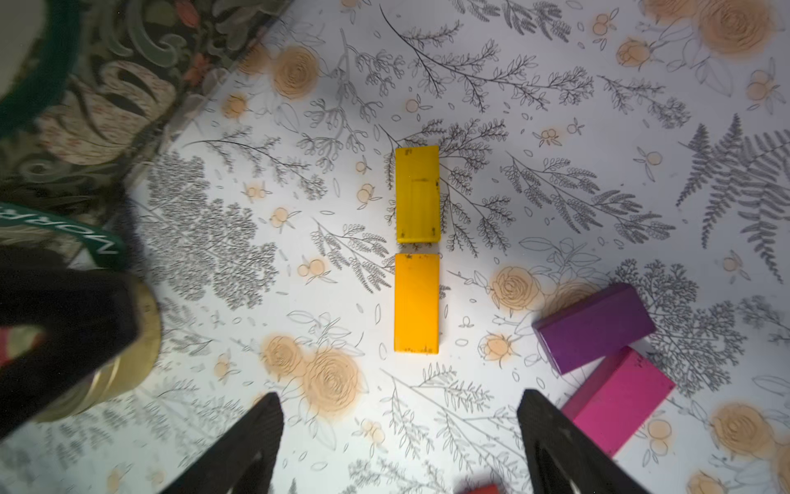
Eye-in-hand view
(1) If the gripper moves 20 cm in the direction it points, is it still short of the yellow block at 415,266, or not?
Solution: no
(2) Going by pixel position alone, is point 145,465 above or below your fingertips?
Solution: below
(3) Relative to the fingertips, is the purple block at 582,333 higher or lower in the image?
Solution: higher
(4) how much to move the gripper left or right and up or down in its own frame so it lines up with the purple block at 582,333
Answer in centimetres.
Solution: right by 10.9 cm; down by 2.9 cm
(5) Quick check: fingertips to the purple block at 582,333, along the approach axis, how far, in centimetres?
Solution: about 6.6 cm
